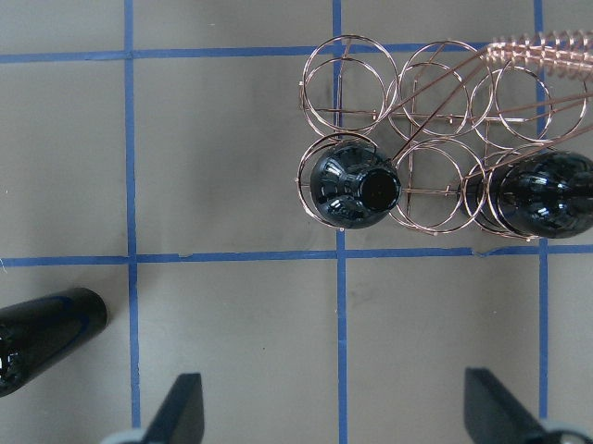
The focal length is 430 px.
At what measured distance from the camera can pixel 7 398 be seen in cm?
50.4

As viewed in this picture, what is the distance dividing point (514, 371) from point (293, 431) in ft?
0.881

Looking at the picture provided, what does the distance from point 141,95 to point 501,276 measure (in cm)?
46.6

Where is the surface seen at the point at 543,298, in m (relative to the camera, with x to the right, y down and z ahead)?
(0.286, 0.089, 0.502)

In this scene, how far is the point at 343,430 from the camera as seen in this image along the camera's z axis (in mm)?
504

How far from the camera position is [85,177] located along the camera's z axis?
498mm

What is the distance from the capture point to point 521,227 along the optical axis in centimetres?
36.4

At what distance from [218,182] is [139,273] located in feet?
0.459

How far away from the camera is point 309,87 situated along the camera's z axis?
1.627 feet

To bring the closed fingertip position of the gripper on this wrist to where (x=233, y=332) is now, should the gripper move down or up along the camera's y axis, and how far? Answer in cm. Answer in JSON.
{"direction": "down", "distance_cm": 7.1}

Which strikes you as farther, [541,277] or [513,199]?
[541,277]

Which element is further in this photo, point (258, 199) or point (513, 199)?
point (258, 199)

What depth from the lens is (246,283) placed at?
1.644 feet

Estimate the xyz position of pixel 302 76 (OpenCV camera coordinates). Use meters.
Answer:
(0.005, -0.168, 0.496)

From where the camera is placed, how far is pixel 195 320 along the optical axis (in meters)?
0.502

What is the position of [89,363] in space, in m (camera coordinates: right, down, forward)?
(-0.245, 0.165, 0.503)

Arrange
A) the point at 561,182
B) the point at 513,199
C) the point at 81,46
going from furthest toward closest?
the point at 81,46 → the point at 513,199 → the point at 561,182

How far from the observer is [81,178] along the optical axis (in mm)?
498

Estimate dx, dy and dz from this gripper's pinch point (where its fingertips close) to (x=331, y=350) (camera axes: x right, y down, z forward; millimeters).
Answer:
(26, 92, 342)

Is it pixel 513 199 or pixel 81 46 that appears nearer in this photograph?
pixel 513 199

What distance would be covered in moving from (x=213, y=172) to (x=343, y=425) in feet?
1.088

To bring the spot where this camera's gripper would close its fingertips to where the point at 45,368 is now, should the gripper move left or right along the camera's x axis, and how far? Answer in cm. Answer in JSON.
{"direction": "left", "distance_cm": 24.0}

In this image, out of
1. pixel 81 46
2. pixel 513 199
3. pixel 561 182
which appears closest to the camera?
pixel 561 182

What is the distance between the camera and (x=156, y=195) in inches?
19.64

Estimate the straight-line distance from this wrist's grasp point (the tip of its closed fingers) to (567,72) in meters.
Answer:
0.161

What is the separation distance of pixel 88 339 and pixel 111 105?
265mm

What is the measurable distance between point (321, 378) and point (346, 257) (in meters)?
0.145
